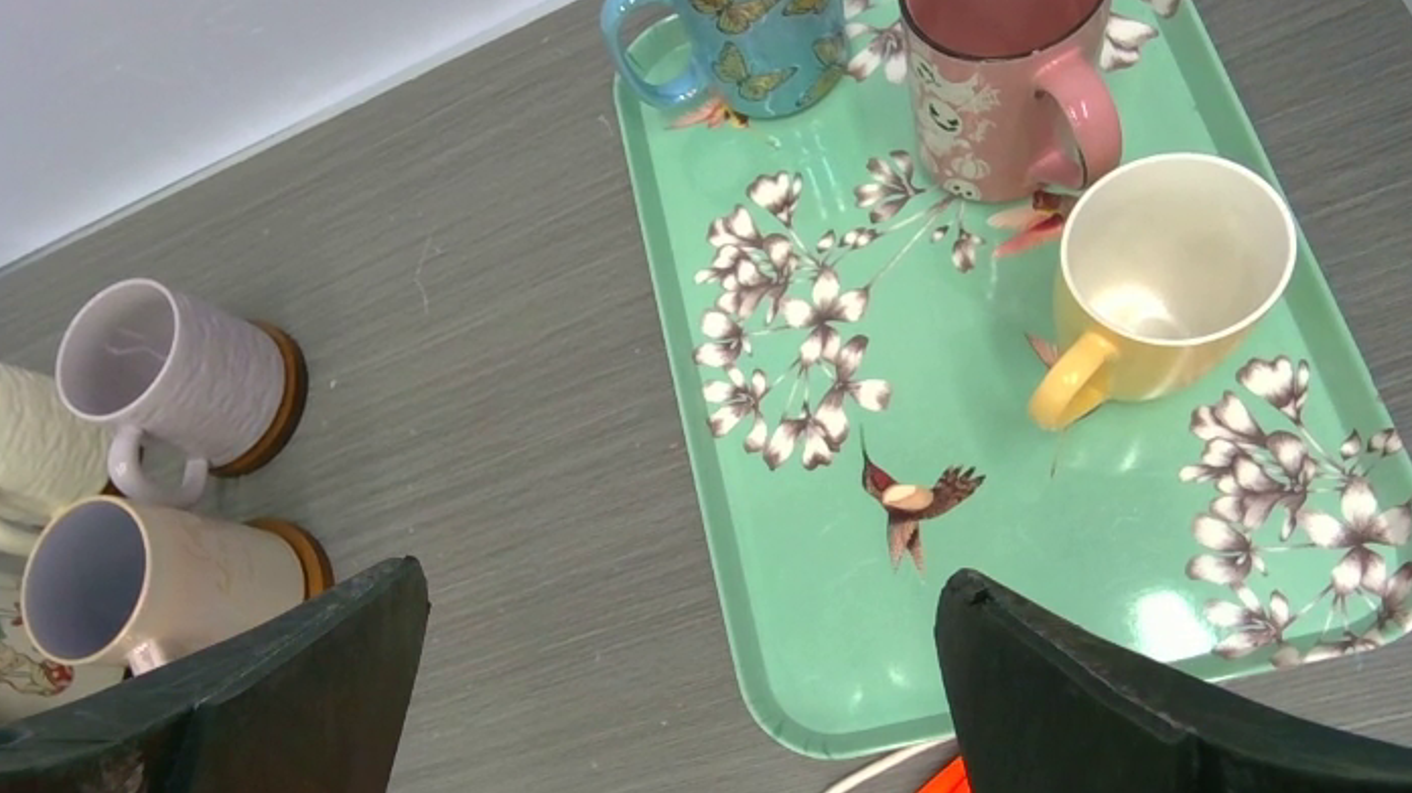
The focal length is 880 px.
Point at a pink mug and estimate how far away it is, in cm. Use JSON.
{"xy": [1017, 122], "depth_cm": 39.1}
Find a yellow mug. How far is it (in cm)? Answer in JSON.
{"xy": [1179, 234], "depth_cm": 36.8}
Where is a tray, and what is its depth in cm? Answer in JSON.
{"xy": [1214, 524], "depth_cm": 39.6}
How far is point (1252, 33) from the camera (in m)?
0.45
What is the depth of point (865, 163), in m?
0.49
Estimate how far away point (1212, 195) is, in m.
0.34
